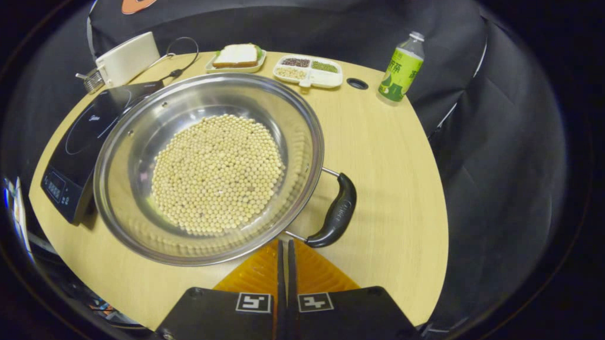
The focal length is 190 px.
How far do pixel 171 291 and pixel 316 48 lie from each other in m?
0.80

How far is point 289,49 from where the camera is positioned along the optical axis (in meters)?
0.56

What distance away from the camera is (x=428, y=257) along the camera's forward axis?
20.1 centimetres

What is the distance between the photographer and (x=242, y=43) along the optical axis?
526mm

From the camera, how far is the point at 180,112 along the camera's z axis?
229mm

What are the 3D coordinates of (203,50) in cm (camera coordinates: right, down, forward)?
(-37.4, -54.3, 53.3)

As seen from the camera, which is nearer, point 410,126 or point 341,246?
point 341,246

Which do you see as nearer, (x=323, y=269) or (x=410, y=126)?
(x=323, y=269)

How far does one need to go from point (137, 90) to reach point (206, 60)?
273 millimetres

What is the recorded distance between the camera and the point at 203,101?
0.24 meters

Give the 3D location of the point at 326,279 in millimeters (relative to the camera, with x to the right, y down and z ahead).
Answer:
(15, 68, 88)

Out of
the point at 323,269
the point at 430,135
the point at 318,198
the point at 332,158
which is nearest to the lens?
the point at 323,269

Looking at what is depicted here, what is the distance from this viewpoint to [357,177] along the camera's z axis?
260mm

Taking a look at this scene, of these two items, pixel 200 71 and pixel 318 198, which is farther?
pixel 200 71

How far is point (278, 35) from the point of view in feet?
1.65

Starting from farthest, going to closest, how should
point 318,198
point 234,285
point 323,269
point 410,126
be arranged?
point 410,126 > point 318,198 > point 323,269 > point 234,285

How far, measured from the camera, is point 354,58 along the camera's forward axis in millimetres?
566

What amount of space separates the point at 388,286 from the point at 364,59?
74.5 cm

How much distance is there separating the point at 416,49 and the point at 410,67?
4.9 cm

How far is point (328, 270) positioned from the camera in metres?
0.10

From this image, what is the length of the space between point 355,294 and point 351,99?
0.39m

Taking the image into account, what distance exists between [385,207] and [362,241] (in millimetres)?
63

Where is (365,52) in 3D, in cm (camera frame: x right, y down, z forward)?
(24.4, -47.7, 53.7)
